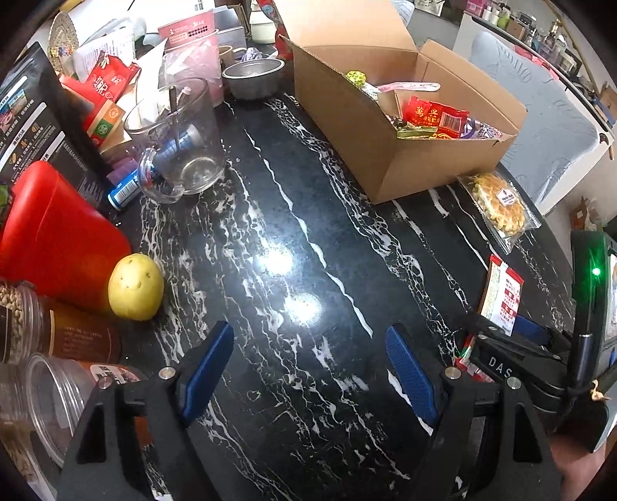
Along the viewing direction, how far away is the metal bowl at column 253, row 77? Roughly is fine.
Answer: About 25 cm
Along the viewing direction, how far away is the box at column 386, row 147? Roughly is fine.
Answer: About 16 cm
Along the viewing direction, how far away is pixel column 297, row 172? Roughly is fine.
Answer: About 24 cm
Along the viewing direction, how far away is the yellow fruit at column 135, row 287? Roughly is fine.
Answer: About 15 cm
